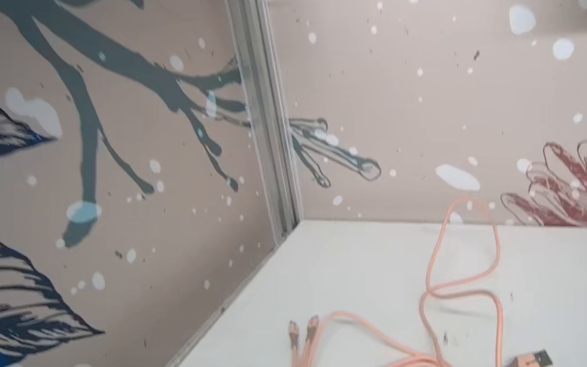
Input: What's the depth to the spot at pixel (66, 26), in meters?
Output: around 0.368 meters
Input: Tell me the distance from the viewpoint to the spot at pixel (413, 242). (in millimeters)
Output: around 483 millimeters
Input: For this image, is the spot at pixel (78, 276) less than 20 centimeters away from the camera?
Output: no
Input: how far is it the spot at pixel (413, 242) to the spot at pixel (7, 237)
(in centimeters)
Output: around 39.3 centimeters
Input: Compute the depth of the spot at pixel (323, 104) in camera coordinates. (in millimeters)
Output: around 583 millimeters
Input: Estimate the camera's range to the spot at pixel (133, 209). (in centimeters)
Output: around 41.9 centimeters
